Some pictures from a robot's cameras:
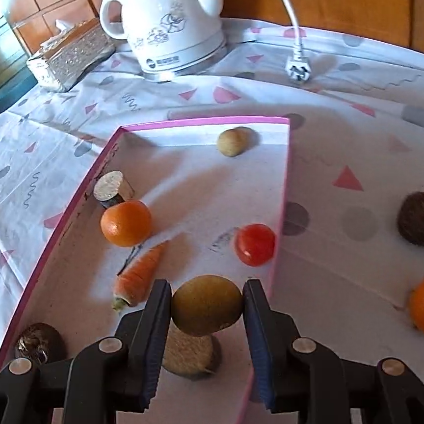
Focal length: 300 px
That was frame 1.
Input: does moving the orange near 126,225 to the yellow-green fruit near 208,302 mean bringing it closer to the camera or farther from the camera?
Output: closer
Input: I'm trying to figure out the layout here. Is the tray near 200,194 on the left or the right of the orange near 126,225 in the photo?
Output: right
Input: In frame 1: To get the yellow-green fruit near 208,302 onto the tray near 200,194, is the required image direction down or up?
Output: up
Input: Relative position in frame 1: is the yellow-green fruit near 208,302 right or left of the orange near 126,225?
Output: right
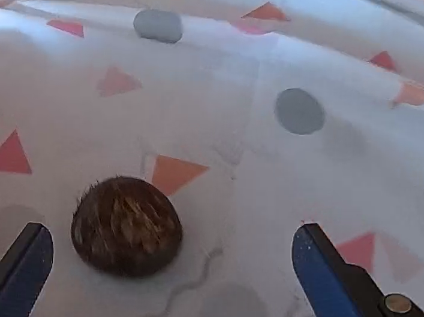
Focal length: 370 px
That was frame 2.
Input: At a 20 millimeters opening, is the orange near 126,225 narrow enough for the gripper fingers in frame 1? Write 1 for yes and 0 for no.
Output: 0
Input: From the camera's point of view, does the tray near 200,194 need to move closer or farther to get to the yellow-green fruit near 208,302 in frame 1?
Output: closer
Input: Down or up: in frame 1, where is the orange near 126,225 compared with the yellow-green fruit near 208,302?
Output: up
